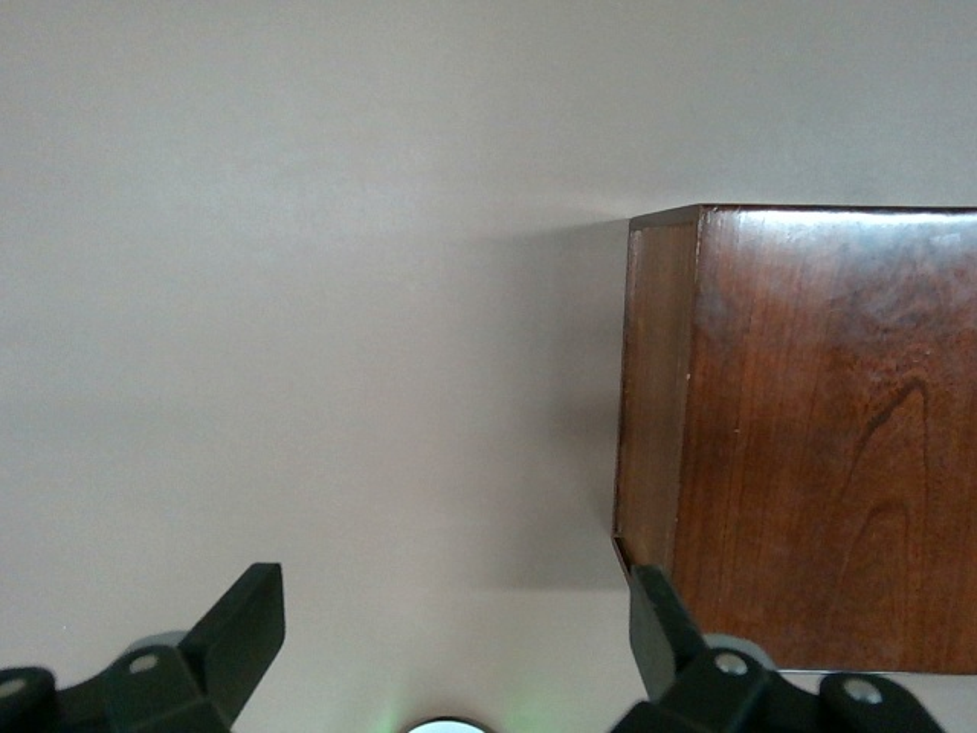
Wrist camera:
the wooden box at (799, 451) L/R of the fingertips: right
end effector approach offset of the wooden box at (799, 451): 24.5 centimeters
